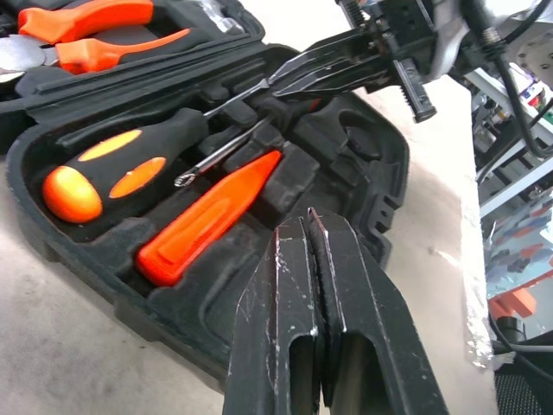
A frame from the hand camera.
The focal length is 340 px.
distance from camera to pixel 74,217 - 123 millimeters
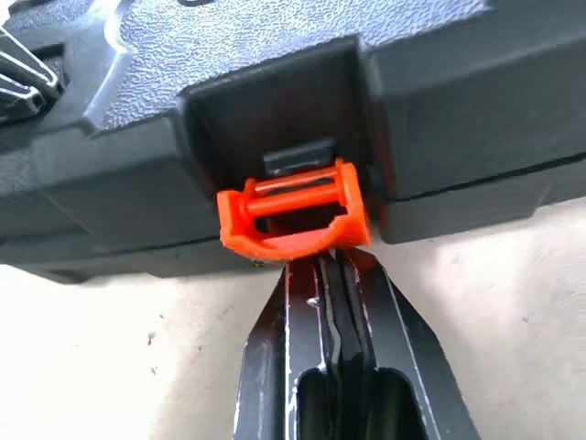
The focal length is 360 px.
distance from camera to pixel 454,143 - 65 millimeters
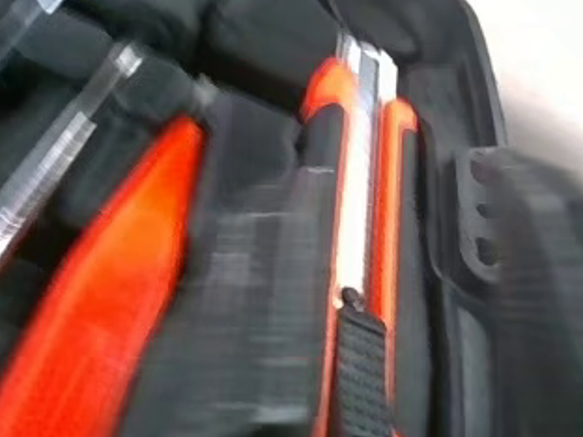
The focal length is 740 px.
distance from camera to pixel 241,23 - 179 millimeters
